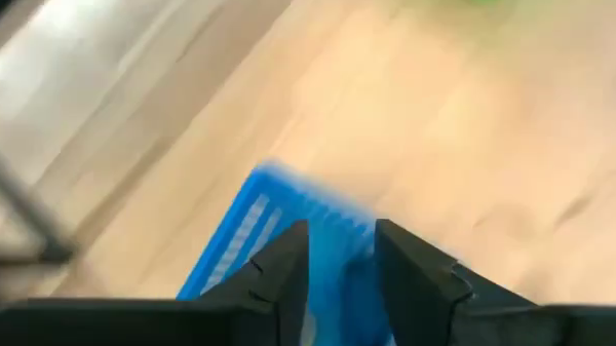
(1) How far back from the lens is the point at 166,258, in cm? Answer in JSON.
Solution: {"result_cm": 22.7}
(2) What distance separates the point at 315,257 from the point at 166,258, in cm? Answer in JSON.
Solution: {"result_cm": 10.4}
(3) i need the depth for the point at 22,17
Measure in cm. Answer in JSON.
Solution: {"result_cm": 30.9}
(4) How far into the scene is the point at 257,100, counting from the camera, in cm? Answer in JSON.
Solution: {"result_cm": 24.5}
(5) Estimate the distance between the camera and the point at 505,147. Measure in cm. Answer in JSON.
Solution: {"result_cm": 20.6}
(6) Depth check: is the point at 540,184 in front of the point at 203,193 from the camera's point of view? Answer in JSON.
Solution: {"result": true}
